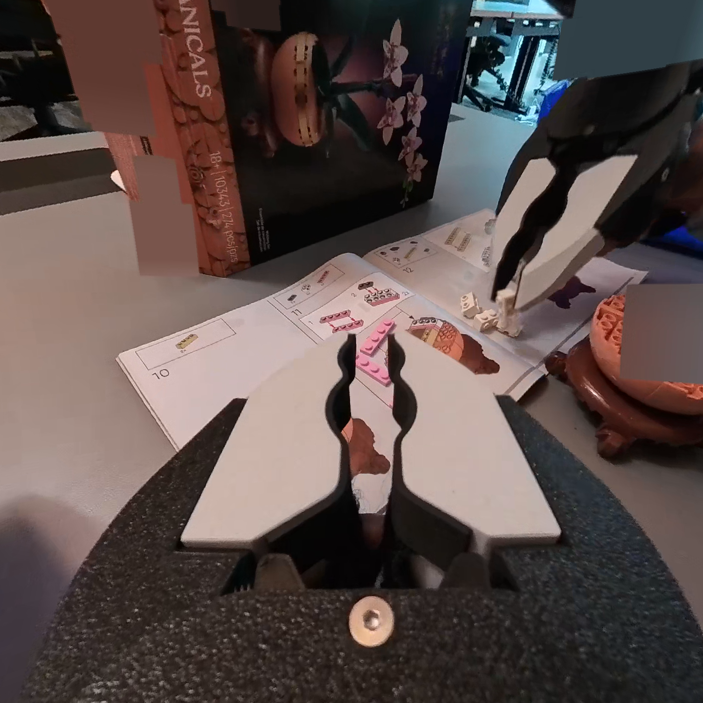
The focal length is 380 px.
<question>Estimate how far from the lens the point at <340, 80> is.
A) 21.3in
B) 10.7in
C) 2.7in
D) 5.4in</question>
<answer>B</answer>
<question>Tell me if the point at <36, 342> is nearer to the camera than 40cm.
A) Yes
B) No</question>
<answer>A</answer>
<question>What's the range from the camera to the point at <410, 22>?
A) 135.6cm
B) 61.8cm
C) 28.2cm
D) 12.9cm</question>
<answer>C</answer>
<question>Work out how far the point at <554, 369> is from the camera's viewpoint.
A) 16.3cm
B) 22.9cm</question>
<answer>B</answer>
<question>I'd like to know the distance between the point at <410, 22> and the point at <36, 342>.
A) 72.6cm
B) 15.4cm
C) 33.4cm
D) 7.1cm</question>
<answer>C</answer>
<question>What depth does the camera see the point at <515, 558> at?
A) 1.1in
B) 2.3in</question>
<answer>B</answer>
